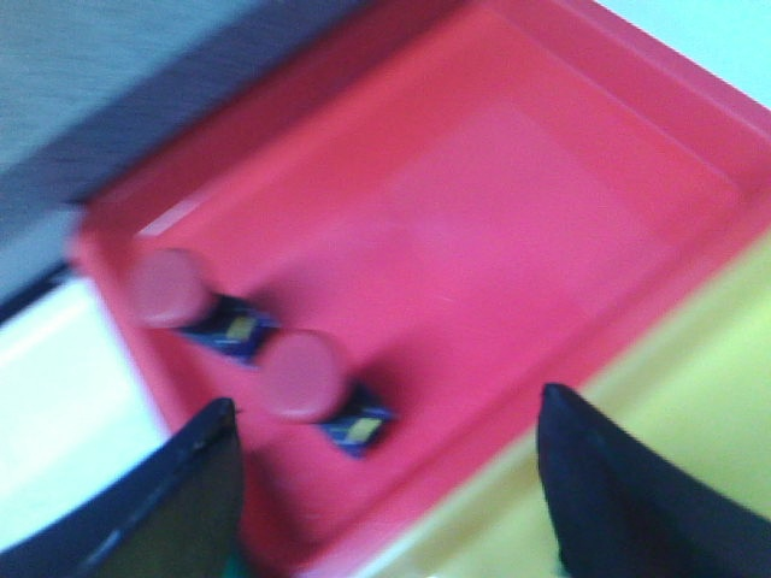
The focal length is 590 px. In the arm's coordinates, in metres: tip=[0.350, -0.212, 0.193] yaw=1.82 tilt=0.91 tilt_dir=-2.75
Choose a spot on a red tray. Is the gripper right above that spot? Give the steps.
Red tray: at (477, 192)
Going straight down, the gripper lands at: (471, 544)
Gap right in the image ≈ 0.022 m
Gap up in the image ≈ 0.182 m
Image right, in the arm's axes = (cos(yaw), sin(yaw)) = (cos(1.82), sin(1.82)) = (-0.247, 0.969)
Image up, in the arm's axes = (-sin(yaw), cos(yaw)) = (-0.969, -0.247)
Move = gap right × image right + gap up × image up = 0.022 × (-0.247, 0.969) + 0.182 × (-0.969, -0.247) = (-0.182, -0.024) m
Target = tip + move = (0.350, -0.212) + (-0.182, -0.024) = (0.168, -0.236) m
Length of the move = √((-0.182)² + (-0.024)²) = 0.184 m
Lined up (within 0.02 m)? 0.184 ≥ 0.02, so no
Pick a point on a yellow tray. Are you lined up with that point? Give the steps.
Yellow tray: at (689, 390)
Going straight down, the gripper lands at: (471, 544)
Gap right in the image ≈ 0.104 m
Gap up in the image ≈ 0.059 m
Image right, in the arm's axes = (cos(yaw), sin(yaw)) = (cos(1.82), sin(1.82)) = (-0.247, 0.969)
Image up, in the arm's axes = (-sin(yaw), cos(yaw)) = (-0.969, -0.247)
Move = gap right × image right + gap up × image up = 0.104 × (-0.247, 0.969) + 0.059 × (-0.969, -0.247) = (-0.083, 0.086) m
Target = tip + move = (0.350, -0.212) + (-0.083, 0.086) = (0.267, -0.126) m
Length of the move = √((-0.083)² + 0.086²) = 0.120 m
Lined up (within 0.02 m)? 0.120 ≥ 0.02, so no
